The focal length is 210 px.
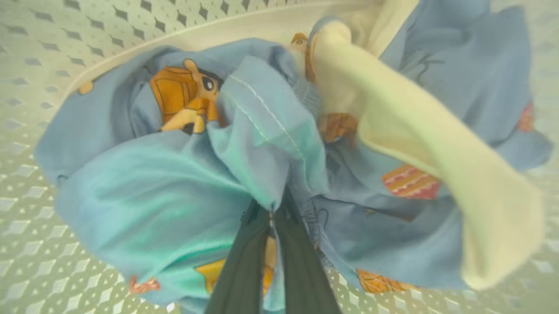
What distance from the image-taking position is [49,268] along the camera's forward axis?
101 mm

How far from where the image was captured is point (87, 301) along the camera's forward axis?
0.364ft
